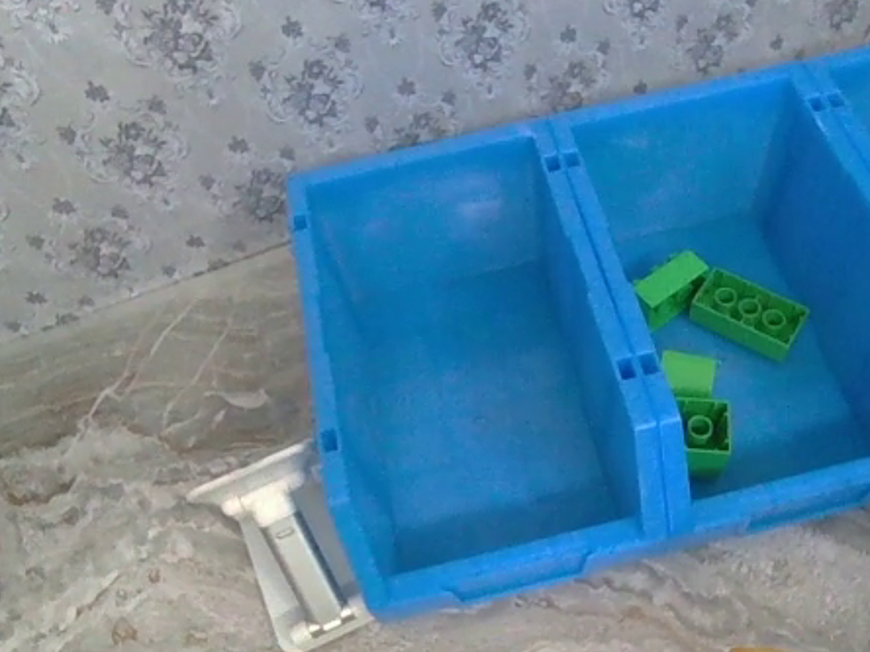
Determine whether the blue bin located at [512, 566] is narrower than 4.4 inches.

No

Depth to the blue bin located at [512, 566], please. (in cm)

Close to 37.9 centimeters.

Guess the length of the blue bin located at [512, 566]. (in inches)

That's around 9.7 inches.

